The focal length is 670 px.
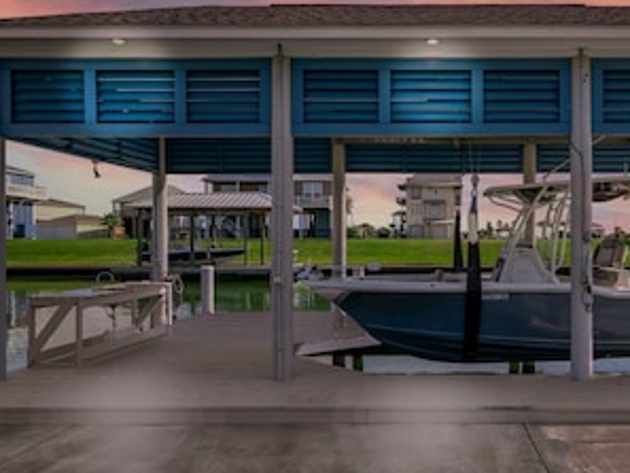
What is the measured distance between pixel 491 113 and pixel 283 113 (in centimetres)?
228

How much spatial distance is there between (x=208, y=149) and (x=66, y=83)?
6.44 m

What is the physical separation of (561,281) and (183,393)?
16.7 feet

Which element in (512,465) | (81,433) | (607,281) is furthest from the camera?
(607,281)

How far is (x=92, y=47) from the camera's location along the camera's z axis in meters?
7.71

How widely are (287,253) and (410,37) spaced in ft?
8.70

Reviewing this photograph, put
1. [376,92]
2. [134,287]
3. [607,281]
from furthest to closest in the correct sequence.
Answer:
1. [134,287]
2. [607,281]
3. [376,92]

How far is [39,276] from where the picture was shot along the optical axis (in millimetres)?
33957

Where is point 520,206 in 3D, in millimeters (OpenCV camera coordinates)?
(3176, -460, 9915)

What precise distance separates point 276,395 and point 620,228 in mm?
6502

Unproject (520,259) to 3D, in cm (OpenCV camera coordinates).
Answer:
(287, 32, 894)

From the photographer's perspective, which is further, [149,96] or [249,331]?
[249,331]

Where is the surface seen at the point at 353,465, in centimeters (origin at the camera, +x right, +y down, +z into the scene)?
(29, 167, 486)

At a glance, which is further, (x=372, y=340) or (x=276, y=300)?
(x=372, y=340)

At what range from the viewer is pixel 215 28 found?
725 cm

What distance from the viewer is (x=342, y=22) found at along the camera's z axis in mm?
7002

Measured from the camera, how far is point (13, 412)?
6648mm

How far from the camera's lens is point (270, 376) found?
764cm

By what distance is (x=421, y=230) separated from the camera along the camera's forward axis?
57862mm

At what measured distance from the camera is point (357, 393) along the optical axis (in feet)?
21.6

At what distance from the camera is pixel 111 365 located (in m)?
8.90

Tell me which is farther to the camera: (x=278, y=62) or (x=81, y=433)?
(x=278, y=62)

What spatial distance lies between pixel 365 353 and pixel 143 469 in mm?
5249
